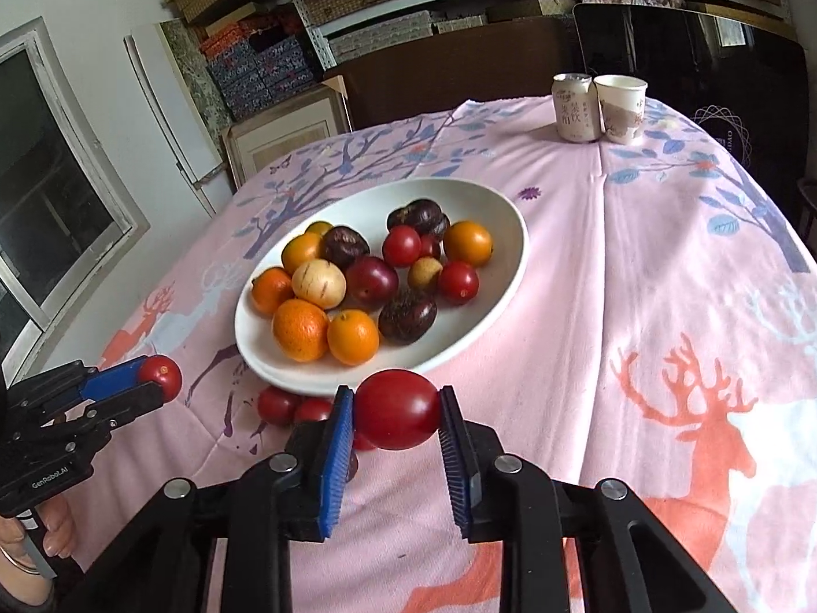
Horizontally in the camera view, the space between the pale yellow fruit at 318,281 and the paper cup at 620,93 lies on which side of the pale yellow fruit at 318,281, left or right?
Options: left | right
right
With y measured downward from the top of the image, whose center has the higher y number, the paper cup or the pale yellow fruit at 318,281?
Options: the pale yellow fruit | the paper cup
the pale yellow fruit
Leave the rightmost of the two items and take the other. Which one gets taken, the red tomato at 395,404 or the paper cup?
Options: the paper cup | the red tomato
the red tomato
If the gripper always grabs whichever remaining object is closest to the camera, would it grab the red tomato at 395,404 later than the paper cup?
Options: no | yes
no
